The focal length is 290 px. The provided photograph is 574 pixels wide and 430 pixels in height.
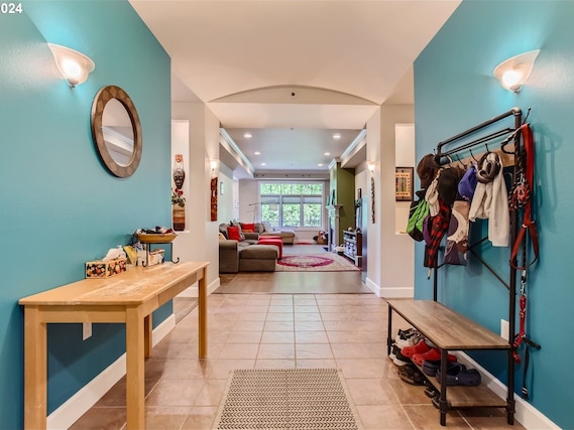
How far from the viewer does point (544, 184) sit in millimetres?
1388

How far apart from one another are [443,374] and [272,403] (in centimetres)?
101

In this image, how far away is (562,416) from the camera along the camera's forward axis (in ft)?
4.27

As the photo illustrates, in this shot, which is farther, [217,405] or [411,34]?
[411,34]

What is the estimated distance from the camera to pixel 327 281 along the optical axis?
5039 mm

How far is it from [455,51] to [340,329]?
2.64 m

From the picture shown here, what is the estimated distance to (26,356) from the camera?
1319mm

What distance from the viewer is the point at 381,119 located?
13.3 feet

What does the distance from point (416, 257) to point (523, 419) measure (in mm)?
1496

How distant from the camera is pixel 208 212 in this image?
4326 millimetres

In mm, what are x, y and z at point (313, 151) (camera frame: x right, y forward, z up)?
(741, 8022, 1760)

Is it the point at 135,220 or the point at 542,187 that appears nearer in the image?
the point at 542,187

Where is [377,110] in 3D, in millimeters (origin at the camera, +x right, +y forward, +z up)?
(1307, 4105, 1503)

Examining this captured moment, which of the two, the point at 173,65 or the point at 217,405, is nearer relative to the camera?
the point at 217,405

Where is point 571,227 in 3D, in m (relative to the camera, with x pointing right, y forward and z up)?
(1.29, 1.25, -0.05)

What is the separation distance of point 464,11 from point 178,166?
145 inches

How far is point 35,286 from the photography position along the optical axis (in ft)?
4.71

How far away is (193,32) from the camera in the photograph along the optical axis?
2.64m

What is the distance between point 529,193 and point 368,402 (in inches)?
59.0

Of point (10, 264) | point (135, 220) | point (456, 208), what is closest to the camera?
point (10, 264)

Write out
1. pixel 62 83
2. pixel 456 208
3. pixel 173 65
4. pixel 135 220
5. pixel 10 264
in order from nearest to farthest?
pixel 10 264, pixel 62 83, pixel 456 208, pixel 135 220, pixel 173 65

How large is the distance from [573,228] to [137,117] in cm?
281

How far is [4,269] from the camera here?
1.28m
